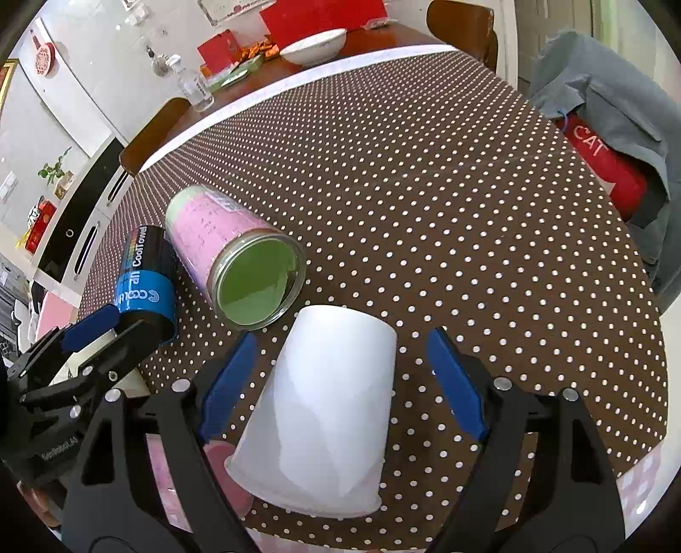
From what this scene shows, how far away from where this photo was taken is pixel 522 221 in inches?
6.16

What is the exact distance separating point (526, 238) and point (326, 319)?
5.78 inches

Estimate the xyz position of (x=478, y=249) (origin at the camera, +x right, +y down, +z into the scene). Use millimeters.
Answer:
(92, -9, 160)

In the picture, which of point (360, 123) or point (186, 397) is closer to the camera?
point (186, 397)

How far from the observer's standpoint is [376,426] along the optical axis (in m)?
0.088

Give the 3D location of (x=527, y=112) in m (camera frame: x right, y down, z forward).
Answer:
(0.214, -0.174, 0.207)

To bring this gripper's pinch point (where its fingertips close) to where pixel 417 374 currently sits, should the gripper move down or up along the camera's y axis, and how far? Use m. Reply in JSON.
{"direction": "down", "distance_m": 0.026}

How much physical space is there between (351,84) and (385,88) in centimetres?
6.9

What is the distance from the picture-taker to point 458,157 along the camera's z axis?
204 millimetres

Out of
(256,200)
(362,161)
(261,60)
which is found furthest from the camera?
(261,60)

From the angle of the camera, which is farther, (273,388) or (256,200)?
(256,200)

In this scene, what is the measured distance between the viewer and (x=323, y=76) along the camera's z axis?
0.401m

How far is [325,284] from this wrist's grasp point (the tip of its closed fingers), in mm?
60

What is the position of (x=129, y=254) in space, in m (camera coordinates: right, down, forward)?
(-0.204, -0.009, 0.192)

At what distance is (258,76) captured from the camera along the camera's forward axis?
589 millimetres

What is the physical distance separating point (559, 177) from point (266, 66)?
0.844 meters

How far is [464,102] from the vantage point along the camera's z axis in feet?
0.794

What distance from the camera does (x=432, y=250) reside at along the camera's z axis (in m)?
0.171

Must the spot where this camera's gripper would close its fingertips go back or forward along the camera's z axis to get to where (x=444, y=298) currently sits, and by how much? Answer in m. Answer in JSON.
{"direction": "forward", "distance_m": 0.023}

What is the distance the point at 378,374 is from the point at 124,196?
731 millimetres

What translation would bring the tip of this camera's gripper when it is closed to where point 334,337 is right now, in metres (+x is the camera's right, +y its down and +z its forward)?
(-0.004, -0.006, -0.024)

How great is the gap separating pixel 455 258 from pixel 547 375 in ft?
0.322

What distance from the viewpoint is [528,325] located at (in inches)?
4.92

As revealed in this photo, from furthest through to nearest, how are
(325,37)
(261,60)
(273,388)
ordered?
1. (261,60)
2. (325,37)
3. (273,388)

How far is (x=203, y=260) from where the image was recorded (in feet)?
0.473

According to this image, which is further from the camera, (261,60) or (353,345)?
(261,60)

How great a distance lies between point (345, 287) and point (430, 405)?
0.310ft
